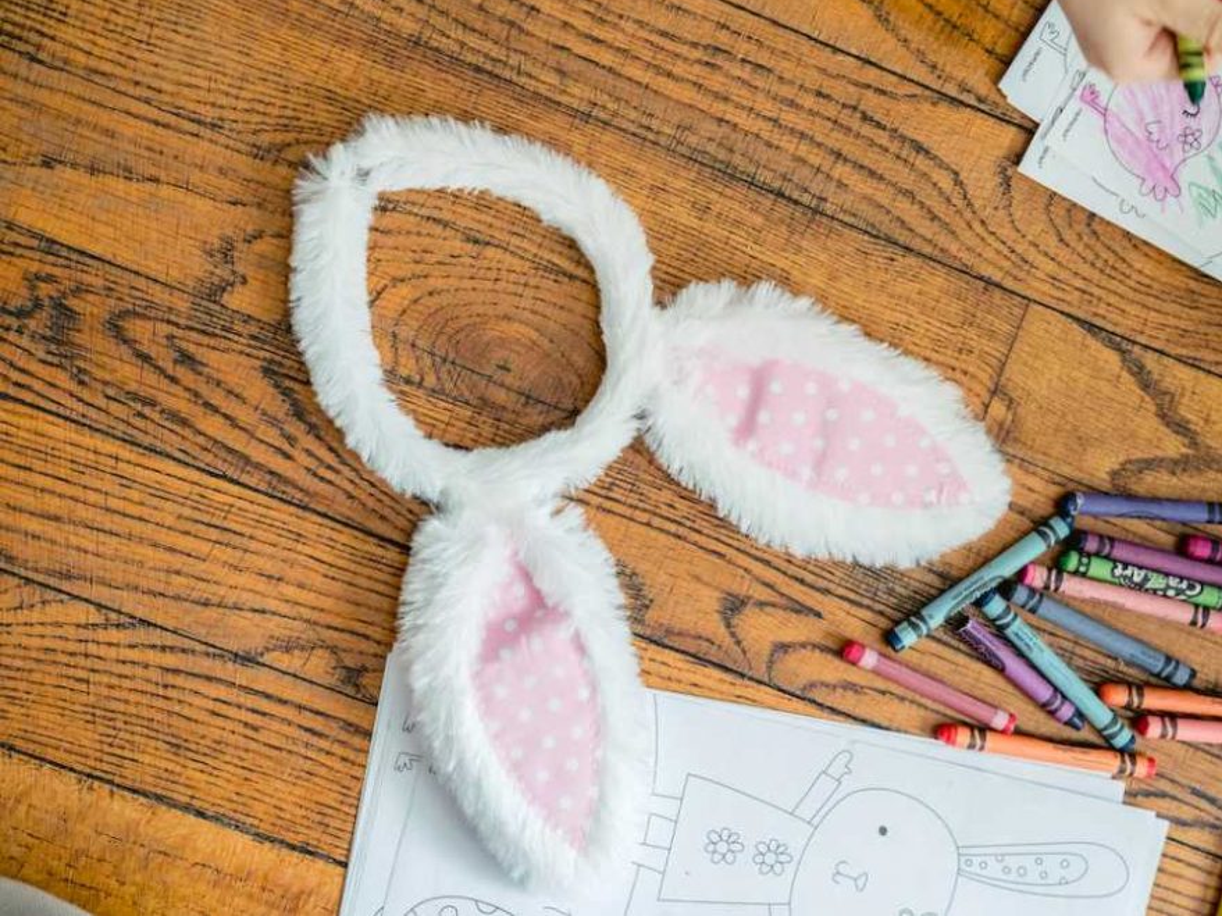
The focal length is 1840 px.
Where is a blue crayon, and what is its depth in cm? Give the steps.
Location: (980, 581)
Opposite edges: (890, 644), (1071, 520)
Apparent span = √((1071 - 890)² + (644 - 520)²) = 219 px
Physical span ≈ 8.9 cm
Distance = focal length · physical span / apparent span = 1840 · 8.9 / 219 = 74.8 cm
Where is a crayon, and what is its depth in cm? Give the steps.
Location: (1048, 751)
Opposite edges: (934, 731), (1153, 772)
Apparent span = √((1153 - 934)² + (772 - 731)²) = 223 px
Physical span ≈ 9.1 cm
Distance = focal length · physical span / apparent span = 1840 · 9.1 / 223 = 75.1 cm
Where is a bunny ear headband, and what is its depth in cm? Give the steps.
Location: (537, 556)
Opposite edges: (566, 157), (629, 852)
Apparent span = √((629 - 566)² + (852 - 157)²) = 698 px
Physical span ≈ 27.9 cm
Distance = focal length · physical span / apparent span = 1840 · 27.9 / 698 = 73.5 cm
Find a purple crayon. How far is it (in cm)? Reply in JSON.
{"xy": [1178, 565], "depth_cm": 75.4}
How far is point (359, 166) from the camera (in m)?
0.728
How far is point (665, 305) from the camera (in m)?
0.746
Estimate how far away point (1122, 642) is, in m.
0.755
